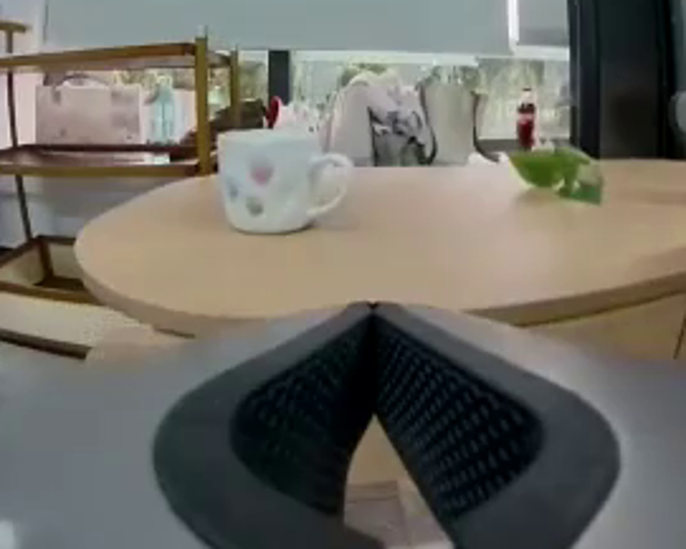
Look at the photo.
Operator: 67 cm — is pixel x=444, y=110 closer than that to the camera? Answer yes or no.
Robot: no
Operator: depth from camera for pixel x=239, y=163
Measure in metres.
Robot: 0.315 m
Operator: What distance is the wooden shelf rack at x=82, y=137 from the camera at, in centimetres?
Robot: 101.2 cm
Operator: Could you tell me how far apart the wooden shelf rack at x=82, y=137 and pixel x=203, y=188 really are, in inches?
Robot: 31.9 in
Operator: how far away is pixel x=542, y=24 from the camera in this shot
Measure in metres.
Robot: 1.059 m
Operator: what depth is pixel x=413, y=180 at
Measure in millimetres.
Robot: 561 mm
